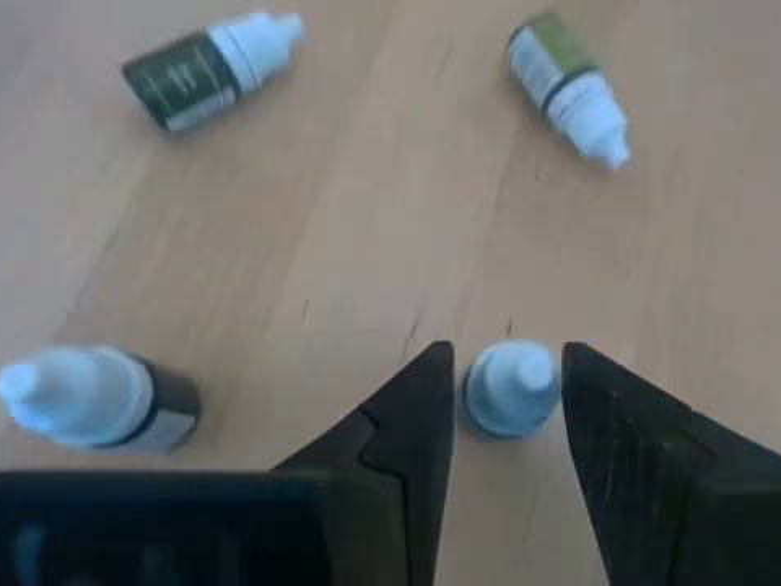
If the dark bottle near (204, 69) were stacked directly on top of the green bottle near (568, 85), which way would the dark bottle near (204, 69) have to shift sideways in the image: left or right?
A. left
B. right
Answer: B
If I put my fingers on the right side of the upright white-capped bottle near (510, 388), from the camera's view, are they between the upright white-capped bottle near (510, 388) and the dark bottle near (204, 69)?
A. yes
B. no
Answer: B
